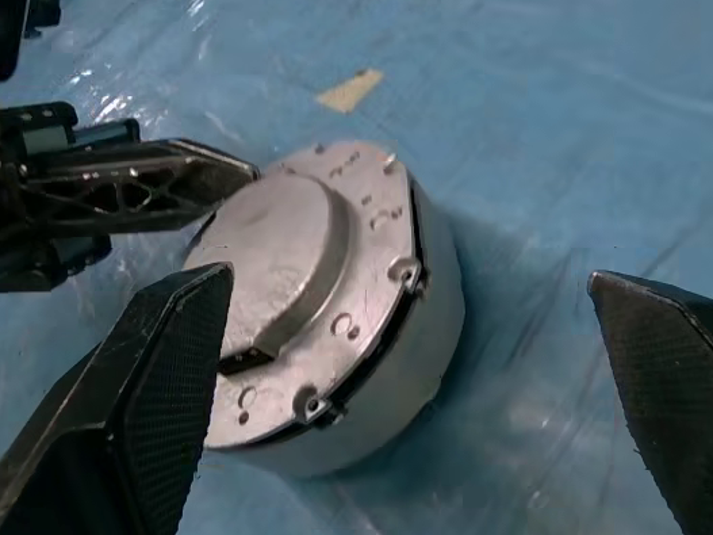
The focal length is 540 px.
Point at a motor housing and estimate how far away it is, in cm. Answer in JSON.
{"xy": [429, 335], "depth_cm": 12.6}
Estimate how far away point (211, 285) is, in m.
0.093
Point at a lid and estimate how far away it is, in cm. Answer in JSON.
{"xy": [329, 256], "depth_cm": 12.8}
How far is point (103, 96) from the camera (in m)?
0.367
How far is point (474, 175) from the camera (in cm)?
17.8
